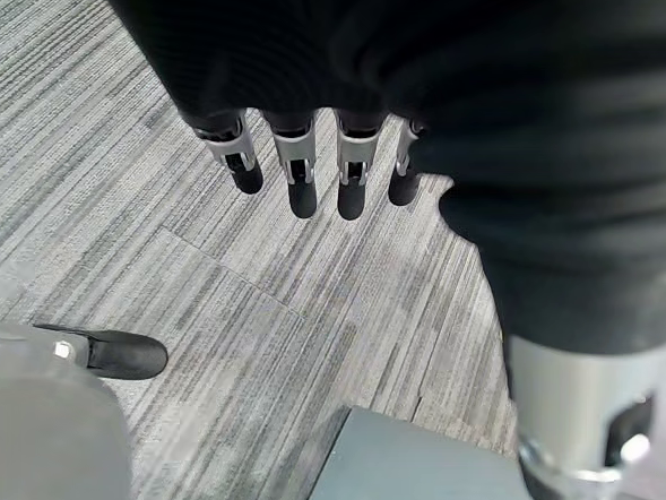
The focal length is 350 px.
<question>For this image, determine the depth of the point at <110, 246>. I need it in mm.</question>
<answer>531 mm</answer>
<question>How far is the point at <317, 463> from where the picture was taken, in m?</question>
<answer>0.611 m</answer>
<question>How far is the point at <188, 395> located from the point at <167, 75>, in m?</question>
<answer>0.564 m</answer>
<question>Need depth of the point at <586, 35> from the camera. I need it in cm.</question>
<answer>4.5 cm</answer>
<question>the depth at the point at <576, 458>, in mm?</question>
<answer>79 mm</answer>
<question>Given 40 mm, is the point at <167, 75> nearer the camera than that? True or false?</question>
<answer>false</answer>
